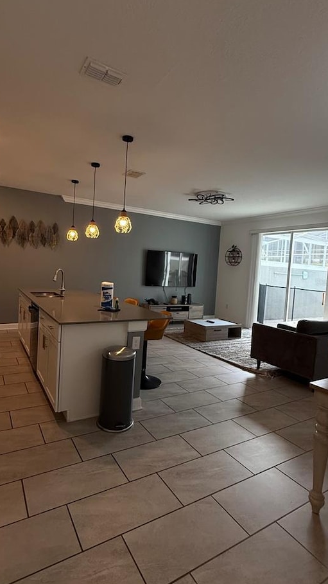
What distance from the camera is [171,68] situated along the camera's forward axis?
1.96m

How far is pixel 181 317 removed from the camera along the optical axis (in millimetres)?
7257

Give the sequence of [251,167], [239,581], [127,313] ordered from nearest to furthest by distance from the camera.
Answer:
[239,581] < [127,313] < [251,167]

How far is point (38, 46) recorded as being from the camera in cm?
177

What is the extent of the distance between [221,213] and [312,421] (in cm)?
499

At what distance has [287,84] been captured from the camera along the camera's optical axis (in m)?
2.10

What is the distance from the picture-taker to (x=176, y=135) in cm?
297

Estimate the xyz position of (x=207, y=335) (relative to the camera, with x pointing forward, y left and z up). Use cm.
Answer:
(579, -80, -81)

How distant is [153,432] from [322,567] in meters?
1.34

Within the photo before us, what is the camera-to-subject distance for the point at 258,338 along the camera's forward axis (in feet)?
14.0

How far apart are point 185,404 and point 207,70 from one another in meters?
2.85

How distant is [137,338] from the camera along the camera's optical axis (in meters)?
2.86

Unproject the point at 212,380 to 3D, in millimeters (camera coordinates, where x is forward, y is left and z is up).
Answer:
(3866, -602, -1092)

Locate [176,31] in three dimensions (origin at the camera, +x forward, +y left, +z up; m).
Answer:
(1.64, -0.07, 1.45)

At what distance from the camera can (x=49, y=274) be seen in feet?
19.4

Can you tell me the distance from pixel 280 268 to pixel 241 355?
286 centimetres

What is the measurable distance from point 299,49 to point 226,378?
3.33 m

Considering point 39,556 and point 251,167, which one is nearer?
point 39,556

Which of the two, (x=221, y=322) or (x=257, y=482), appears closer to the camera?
(x=257, y=482)

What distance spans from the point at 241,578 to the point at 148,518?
0.51 meters

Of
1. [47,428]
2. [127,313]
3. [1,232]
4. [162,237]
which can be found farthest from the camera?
[162,237]

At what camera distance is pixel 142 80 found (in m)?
2.09

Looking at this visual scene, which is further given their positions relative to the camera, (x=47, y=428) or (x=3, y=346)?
(x=3, y=346)
